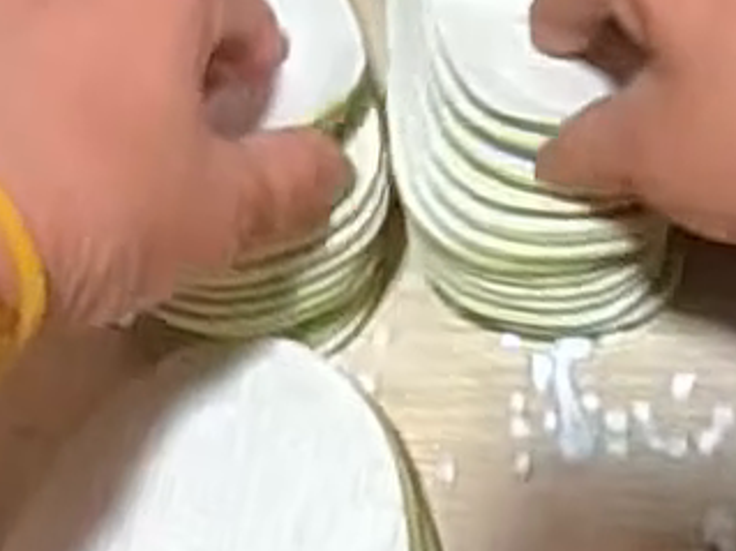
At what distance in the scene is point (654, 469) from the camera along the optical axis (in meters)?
0.35

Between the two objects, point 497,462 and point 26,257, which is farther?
point 497,462

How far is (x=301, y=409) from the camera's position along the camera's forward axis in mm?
345

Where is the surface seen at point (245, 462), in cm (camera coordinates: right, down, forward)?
(-2.5, 3.9, 34.1)

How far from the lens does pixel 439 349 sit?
38.4 centimetres

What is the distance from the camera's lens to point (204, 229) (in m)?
0.27

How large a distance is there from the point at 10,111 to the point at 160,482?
0.408ft

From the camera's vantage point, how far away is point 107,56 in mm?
258

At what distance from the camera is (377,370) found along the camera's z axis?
15.11 inches

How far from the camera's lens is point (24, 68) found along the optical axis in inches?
9.75

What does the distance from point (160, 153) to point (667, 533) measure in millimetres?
154

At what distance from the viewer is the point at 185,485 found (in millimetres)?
341

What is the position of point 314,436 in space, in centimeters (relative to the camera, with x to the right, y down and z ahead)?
(-1.1, 3.4, 33.9)

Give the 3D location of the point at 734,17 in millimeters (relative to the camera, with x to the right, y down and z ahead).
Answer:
(60, -42, 251)

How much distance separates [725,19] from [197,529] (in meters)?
0.15

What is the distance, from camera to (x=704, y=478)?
351 mm

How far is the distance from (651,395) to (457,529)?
0.182 ft

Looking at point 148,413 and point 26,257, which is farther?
point 148,413

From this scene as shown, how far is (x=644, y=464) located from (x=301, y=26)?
0.13m

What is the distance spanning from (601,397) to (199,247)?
0.441ft
